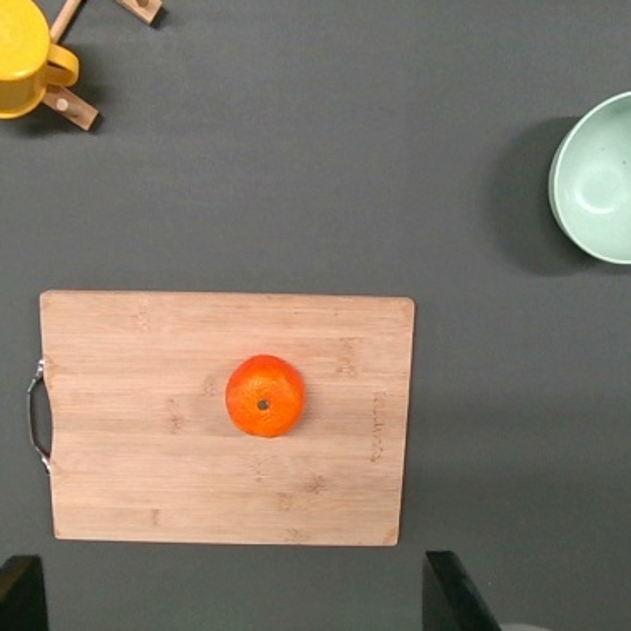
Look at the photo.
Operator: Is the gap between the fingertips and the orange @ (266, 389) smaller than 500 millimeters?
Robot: yes
